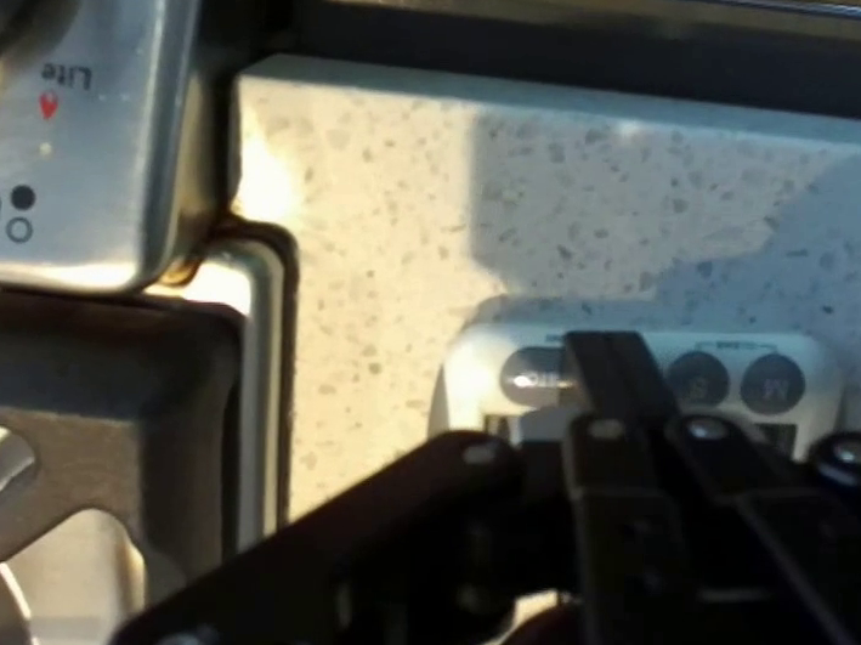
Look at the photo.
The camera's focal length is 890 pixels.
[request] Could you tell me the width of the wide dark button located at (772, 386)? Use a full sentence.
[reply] The width of the wide dark button located at (772, 386) is 0.013 m.
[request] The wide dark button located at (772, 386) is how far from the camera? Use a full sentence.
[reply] The wide dark button located at (772, 386) appears at a camera distance of 0.173 m.
